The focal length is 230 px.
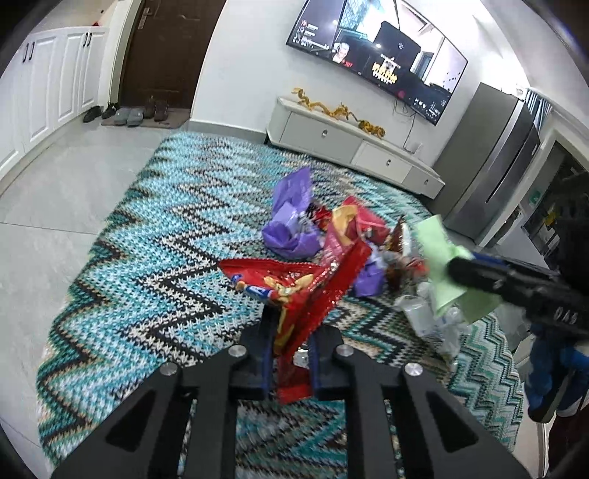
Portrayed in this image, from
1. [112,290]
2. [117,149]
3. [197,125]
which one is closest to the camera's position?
[112,290]

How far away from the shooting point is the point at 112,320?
0.107 m

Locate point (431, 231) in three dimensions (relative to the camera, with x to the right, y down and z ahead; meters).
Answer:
(0.096, -0.011, 0.133)

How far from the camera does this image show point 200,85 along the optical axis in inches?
47.84

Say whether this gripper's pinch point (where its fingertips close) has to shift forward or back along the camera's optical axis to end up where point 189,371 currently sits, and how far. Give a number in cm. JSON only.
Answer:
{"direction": "back", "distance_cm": 6.3}

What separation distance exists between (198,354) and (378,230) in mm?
232

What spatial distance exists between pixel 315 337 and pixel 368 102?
1978mm

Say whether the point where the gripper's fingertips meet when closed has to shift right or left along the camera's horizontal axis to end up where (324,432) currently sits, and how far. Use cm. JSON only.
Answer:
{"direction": "right", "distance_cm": 2.2}

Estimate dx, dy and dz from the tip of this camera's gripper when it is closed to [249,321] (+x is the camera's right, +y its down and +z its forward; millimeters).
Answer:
(-29, 17, 22)

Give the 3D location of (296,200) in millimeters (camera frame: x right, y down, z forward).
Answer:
(4, -46, 219)

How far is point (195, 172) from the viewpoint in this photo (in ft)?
0.833

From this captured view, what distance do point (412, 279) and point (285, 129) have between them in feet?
4.550

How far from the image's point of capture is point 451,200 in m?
1.884

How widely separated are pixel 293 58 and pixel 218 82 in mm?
560

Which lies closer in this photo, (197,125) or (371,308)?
(371,308)

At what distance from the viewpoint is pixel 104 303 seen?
0.364 feet

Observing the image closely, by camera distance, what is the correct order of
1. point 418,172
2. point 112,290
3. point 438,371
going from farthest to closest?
point 418,172, point 438,371, point 112,290

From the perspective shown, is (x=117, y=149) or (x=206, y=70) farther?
(x=206, y=70)

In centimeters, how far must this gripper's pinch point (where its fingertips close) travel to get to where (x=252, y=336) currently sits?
4.5

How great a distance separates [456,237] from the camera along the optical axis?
6.614ft

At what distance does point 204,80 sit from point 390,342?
177.8 cm

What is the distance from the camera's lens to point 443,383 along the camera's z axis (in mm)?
161

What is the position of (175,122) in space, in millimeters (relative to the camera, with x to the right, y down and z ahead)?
(-953, -1032, 1472)

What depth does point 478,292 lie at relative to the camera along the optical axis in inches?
4.80

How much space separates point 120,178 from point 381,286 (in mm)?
1218

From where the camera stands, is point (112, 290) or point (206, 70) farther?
point (206, 70)

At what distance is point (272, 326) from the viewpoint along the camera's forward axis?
0.095 meters
